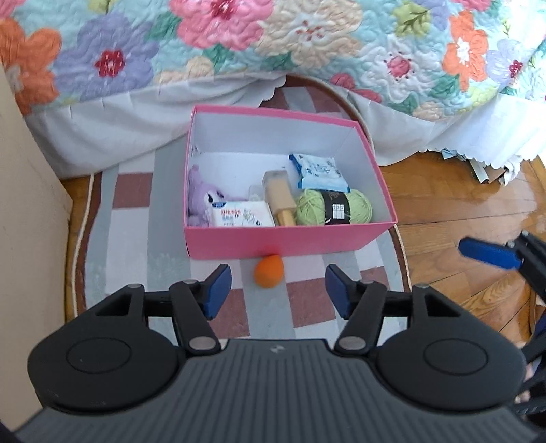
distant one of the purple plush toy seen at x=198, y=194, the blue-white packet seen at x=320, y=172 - The blue-white packet.
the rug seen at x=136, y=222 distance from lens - 36 cm.
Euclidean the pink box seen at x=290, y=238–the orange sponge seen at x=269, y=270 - 6 cm.
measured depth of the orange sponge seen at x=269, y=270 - 34 cm.
